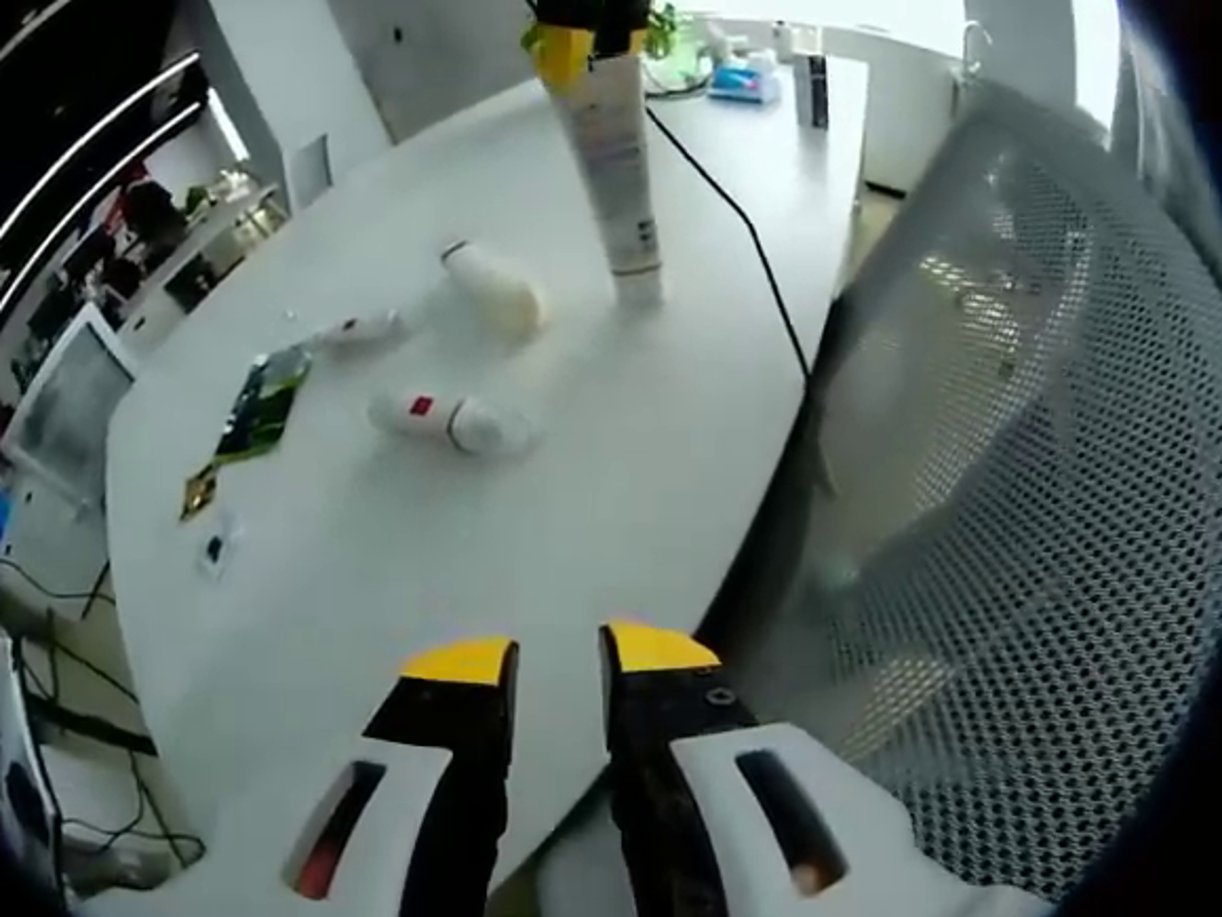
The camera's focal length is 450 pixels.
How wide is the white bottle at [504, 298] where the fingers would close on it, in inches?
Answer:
1.7
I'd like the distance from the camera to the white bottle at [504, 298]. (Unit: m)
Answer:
0.330
